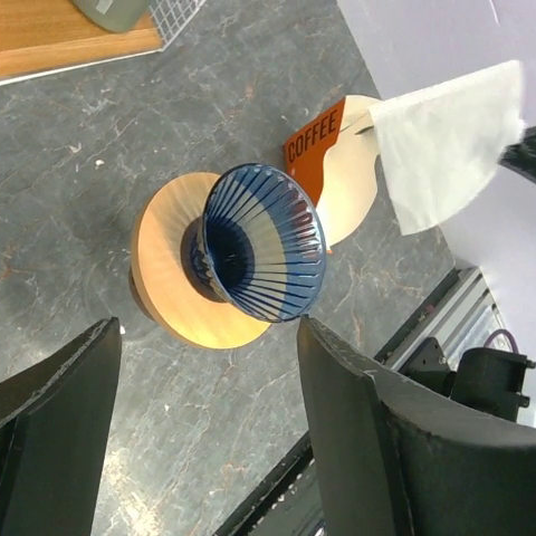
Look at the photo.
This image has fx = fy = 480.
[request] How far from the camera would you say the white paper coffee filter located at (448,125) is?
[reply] about 37.4 centimetres
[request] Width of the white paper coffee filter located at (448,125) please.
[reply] about 10.7 centimetres
